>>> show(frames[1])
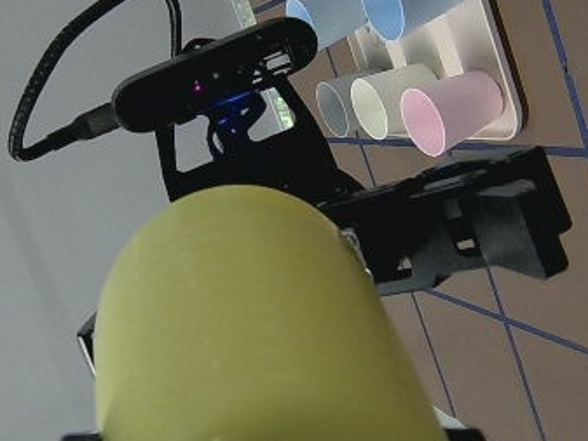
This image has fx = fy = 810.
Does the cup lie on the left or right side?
Right.

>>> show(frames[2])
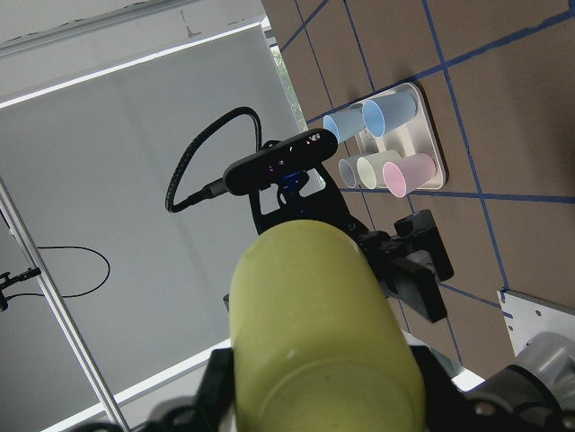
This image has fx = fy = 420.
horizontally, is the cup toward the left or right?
Right.

